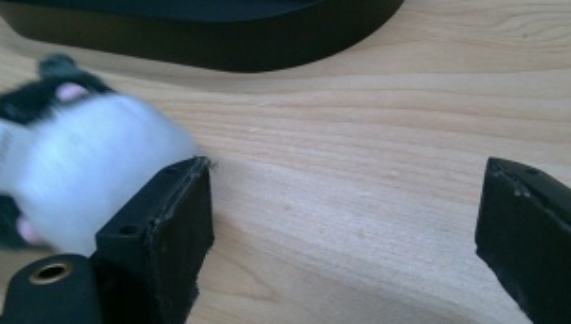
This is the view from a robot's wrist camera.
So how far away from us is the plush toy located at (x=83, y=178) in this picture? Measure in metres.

It's about 0.118 m away.

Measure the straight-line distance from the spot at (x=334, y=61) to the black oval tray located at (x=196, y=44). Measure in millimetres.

Straight line: 67 mm.

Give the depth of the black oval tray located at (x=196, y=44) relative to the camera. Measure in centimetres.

Approximately 20.1 cm.

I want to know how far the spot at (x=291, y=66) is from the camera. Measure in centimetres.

19.9 cm.

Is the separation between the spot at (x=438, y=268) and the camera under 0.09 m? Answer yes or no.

No

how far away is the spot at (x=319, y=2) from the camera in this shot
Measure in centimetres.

It's 17.6 cm away.

